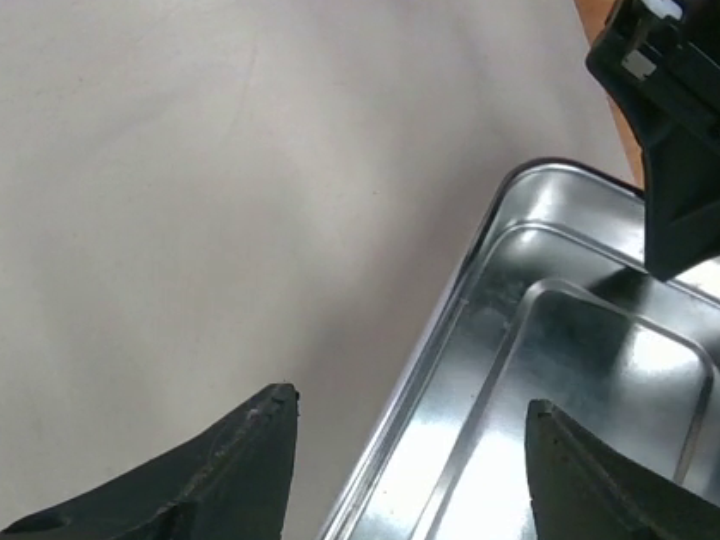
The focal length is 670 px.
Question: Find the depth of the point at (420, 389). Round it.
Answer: Depth: 28 cm.

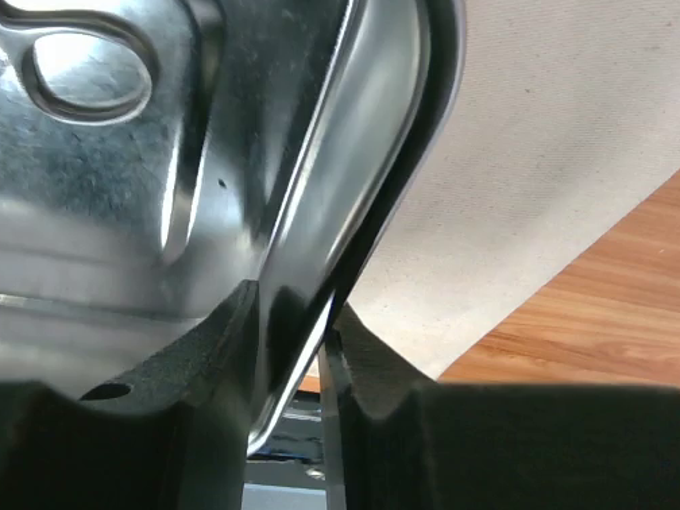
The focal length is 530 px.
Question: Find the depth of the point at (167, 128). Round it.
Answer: Depth: 13 cm.

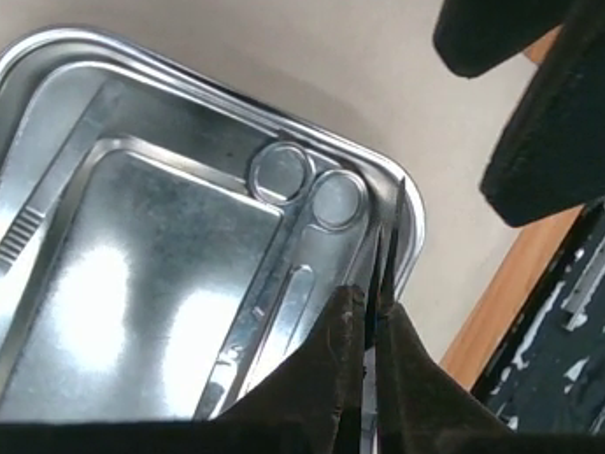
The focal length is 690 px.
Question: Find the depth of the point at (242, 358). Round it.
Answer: Depth: 30 cm.

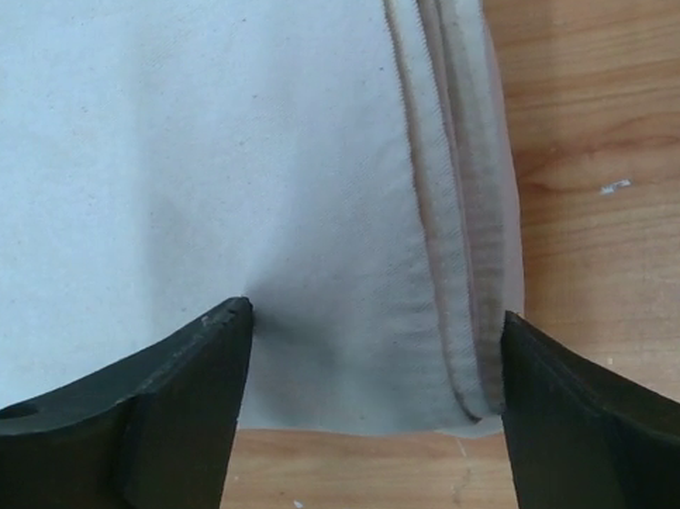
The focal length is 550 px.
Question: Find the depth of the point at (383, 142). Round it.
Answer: Depth: 13 cm.

